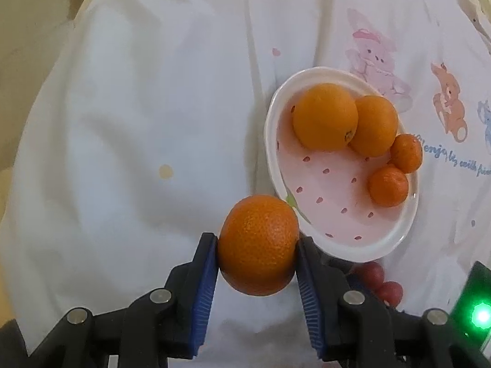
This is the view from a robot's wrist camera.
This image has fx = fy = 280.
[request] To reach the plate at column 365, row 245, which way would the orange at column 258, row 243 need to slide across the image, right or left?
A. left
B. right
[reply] B
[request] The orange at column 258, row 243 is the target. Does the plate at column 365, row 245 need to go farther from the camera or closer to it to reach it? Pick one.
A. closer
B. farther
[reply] A
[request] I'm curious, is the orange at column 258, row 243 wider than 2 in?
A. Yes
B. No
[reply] B
